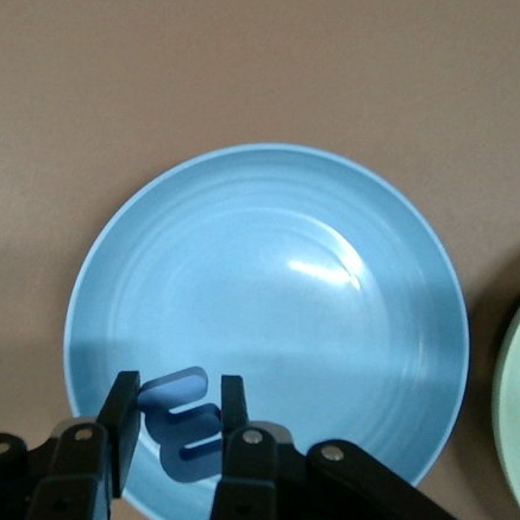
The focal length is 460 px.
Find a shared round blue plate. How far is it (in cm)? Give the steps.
Position in the image: (274, 264)
Edge pixels: (86, 259), (468, 337)
Size in the image = √((468 - 86)² + (337 - 259)²) = 390 px
Actual size ≈ 18.7 cm
Distance = focal length × actual size / size in the image = 460 × 18.7 / 390 = 22.1 cm
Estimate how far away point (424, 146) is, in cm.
25.2
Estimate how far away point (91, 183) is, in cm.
24.2
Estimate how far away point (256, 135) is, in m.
0.248
